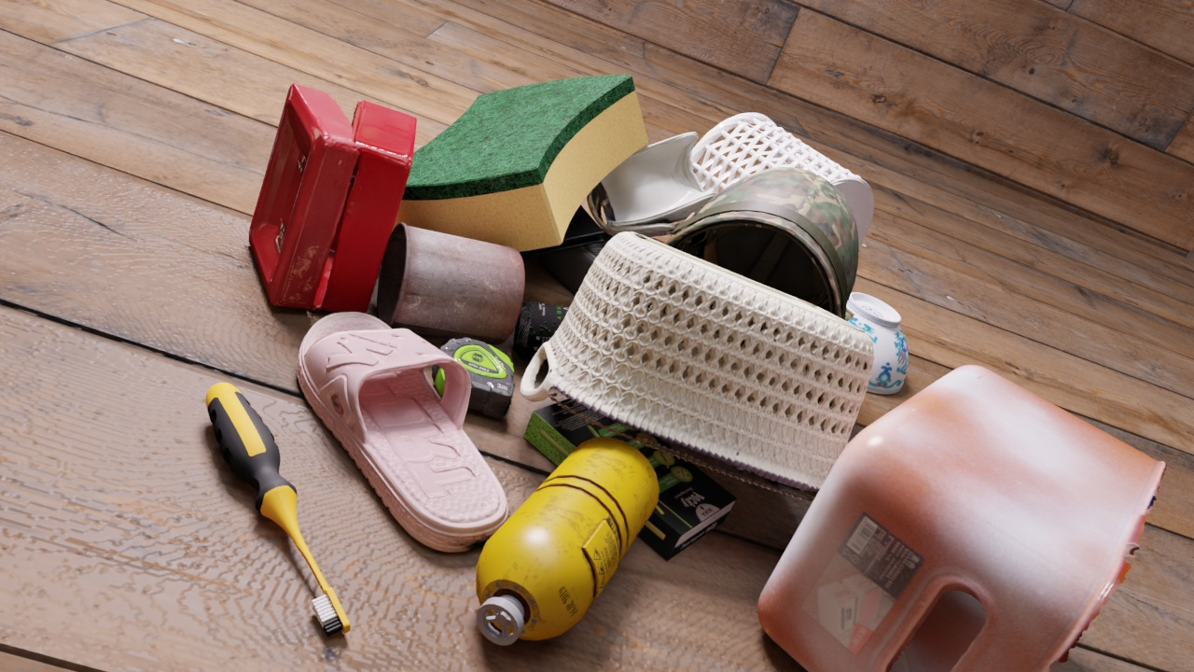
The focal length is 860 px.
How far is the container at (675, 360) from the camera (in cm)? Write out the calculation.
Edge pixels: (567, 309), (860, 412)
True span across the line of sight ≈ 23.7 cm
Span in the image = √((860 − 567)² + (412 − 309)²) = 311 px
Distance = focal length × true span ÷ span in the image = 860 × 23.7 ÷ 311 = 65.5 cm
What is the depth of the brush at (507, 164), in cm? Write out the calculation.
Edge pixels: (405, 190), (647, 143)
True span across the line of sight ≈ 24.9 cm
Span in the image = √((647 − 405)² + (190 − 143)²) = 247 px
Distance = focal length × true span ÷ span in the image = 860 × 24.9 ÷ 247 = 86.7 cm
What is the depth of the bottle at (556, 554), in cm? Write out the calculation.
Edge pixels: (646, 460), (480, 634)
True span across the line of sight ≈ 14.6 cm
Span in the image = √((646 − 480)² + (634 − 460)²) = 240 px
Distance = focal length × true span ÷ span in the image = 860 × 14.6 ÷ 240 = 52.3 cm
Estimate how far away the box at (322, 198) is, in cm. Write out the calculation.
Edge pixels: (364, 100), (304, 310)
True span across the line of sight ≈ 18.3 cm
Span in the image = √((364 − 304)² + (310 − 100)²) = 218 px
Distance = focal length × true span ÷ span in the image = 860 × 18.3 ÷ 218 = 72.2 cm
